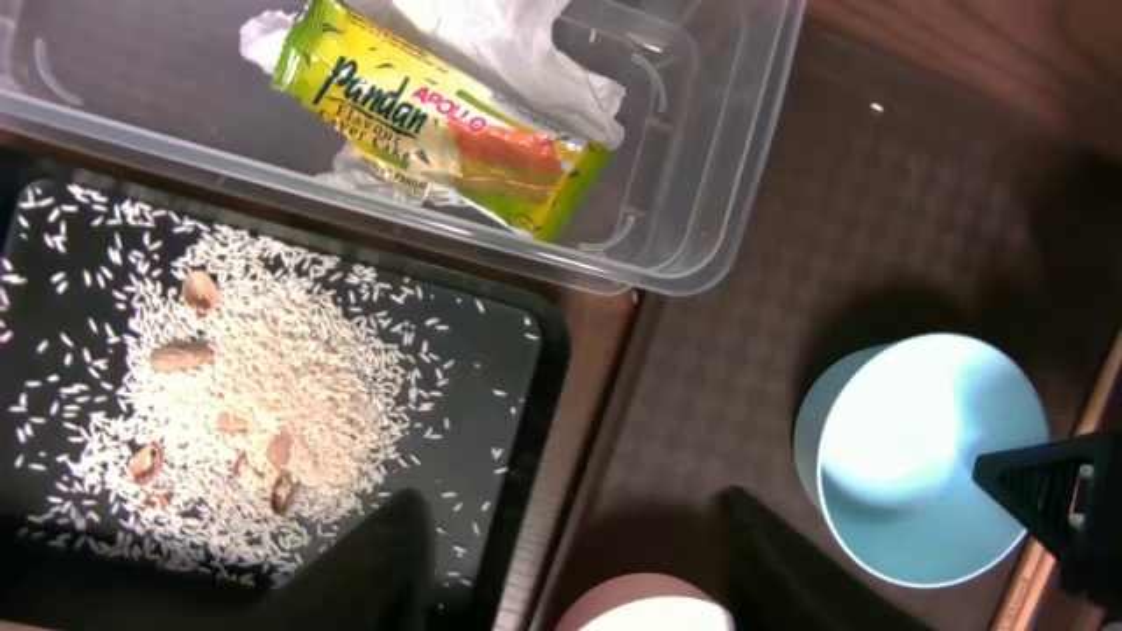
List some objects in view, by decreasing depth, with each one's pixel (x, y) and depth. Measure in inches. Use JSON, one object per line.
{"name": "black tray", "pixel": [509, 346], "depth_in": 11.4}
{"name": "brown nut shell", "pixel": [283, 493], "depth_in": 10.9}
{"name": "white rice pile", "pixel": [190, 463], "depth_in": 10.7}
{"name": "brown nut shell", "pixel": [148, 461], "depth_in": 10.6}
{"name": "brown nut shell", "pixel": [200, 291], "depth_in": 10.6}
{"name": "clear plastic container", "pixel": [162, 86], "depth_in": 10.3}
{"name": "white crumpled tissue", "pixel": [511, 42], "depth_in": 9.9}
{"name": "yellow snack wrapper", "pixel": [419, 121], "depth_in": 9.6}

